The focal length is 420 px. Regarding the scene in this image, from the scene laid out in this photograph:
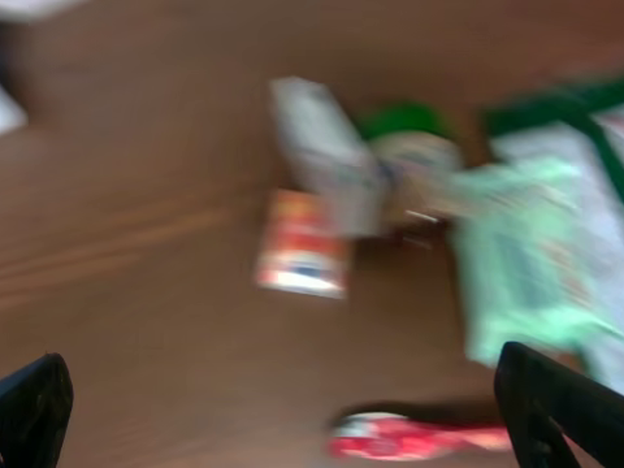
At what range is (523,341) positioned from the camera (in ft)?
0.93

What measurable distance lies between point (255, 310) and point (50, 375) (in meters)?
0.24

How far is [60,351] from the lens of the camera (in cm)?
33.0

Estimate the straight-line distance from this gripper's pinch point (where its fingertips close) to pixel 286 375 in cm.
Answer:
22.1

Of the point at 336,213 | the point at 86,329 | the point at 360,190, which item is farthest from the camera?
the point at 86,329

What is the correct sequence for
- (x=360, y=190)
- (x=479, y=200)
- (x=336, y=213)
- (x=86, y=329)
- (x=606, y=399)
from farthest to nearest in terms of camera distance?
(x=86, y=329), (x=479, y=200), (x=336, y=213), (x=360, y=190), (x=606, y=399)

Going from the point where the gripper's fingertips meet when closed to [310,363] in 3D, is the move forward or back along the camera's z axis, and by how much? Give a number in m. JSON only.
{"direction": "forward", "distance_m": 0.212}

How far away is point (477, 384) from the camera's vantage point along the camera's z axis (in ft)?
0.95

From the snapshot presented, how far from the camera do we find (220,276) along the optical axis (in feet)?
1.10

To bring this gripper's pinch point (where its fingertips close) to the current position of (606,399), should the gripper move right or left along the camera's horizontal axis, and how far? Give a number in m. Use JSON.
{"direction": "right", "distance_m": 0.056}

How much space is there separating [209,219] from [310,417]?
0.572 feet

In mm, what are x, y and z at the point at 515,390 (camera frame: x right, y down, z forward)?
(42, 32, 91)

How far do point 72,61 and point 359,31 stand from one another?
1.005ft

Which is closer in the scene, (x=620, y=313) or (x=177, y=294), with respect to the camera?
(x=620, y=313)

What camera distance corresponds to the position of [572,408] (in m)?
0.07

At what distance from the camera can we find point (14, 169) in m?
0.40

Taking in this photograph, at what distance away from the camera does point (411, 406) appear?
11.41 inches

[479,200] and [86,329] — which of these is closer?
[479,200]

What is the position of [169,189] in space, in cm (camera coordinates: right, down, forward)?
(-12.8, -4.0, 36.7)

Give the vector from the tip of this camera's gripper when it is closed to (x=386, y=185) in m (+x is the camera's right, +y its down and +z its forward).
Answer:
(0.054, -0.065, 0.172)

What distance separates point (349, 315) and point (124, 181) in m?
0.24

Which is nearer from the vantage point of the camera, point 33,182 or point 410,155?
point 410,155

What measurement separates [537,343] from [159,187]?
316 mm

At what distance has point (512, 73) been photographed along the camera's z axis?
0.36m

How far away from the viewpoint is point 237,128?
0.38 m

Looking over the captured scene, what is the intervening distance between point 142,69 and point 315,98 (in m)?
0.22

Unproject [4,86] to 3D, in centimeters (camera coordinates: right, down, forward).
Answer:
(-34.2, -16.4, 43.6)
